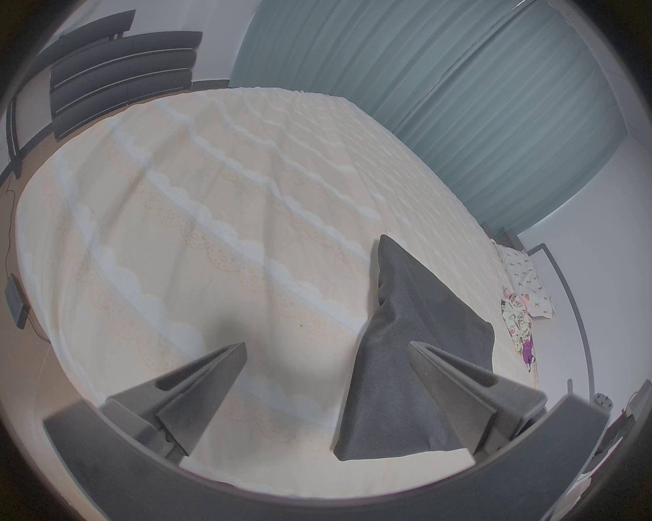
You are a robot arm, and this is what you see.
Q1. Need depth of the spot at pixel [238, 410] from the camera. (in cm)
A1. 7.7 centimeters, roughly.

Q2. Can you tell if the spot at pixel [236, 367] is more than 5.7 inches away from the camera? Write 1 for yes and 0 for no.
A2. 0

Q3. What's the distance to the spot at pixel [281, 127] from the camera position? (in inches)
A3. I'd estimate 10.0 inches.

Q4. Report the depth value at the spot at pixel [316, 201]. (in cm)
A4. Roughly 19.9 centimeters from the viewpoint.

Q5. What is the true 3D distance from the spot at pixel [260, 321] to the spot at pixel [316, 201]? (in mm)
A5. I'd say 144 millimeters.

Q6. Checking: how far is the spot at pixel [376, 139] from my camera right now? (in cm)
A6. Maybe 57.2 centimeters.

